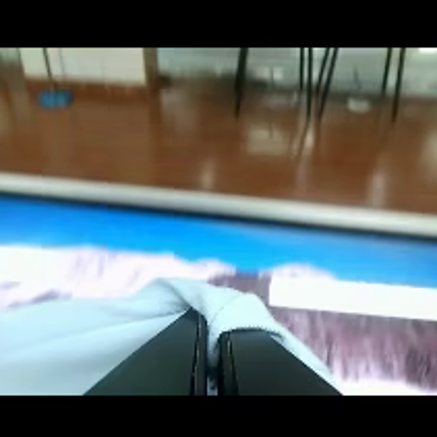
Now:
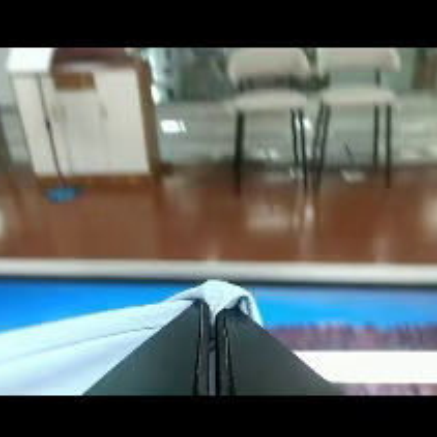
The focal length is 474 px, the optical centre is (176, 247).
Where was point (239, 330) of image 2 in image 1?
on the gripper
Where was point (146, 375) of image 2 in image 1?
on the gripper
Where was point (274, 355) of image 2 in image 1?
on the gripper
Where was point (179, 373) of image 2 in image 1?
on the gripper
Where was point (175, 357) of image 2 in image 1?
on the gripper
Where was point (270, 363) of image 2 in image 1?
on the gripper
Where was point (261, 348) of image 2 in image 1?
on the gripper
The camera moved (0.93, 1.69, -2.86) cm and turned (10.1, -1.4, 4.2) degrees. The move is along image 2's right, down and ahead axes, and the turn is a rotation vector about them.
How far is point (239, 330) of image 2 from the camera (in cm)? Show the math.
In image 1: it moves with the camera, so can't triangulate
Estimated depth ~ 14.2 cm
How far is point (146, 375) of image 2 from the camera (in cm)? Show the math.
In image 1: it moves with the camera, so can't triangulate
Estimated depth ~ 11.0 cm
